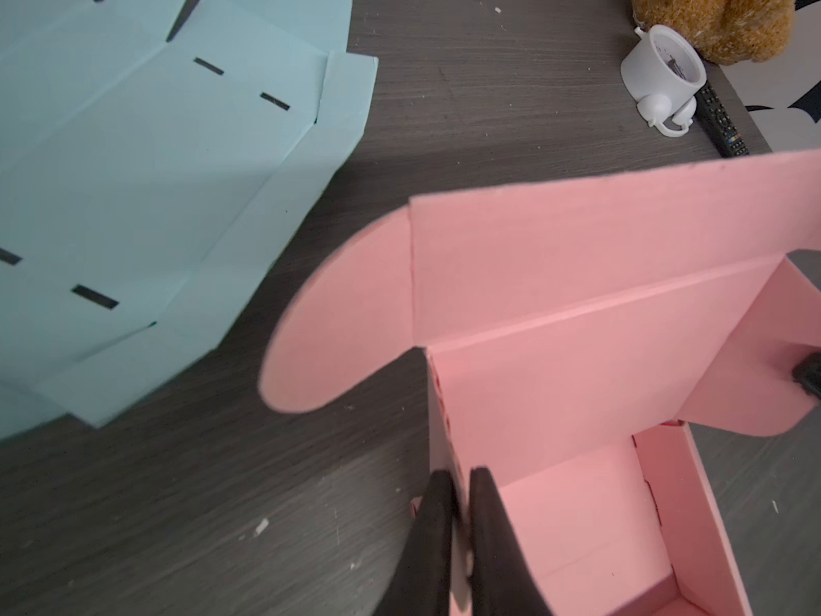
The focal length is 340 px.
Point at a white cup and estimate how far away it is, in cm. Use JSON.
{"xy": [662, 69], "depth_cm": 38.2}
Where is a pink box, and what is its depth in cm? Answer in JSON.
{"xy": [607, 309], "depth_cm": 10.8}
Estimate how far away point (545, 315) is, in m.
0.099
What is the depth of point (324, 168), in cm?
21.1
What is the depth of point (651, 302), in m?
0.114
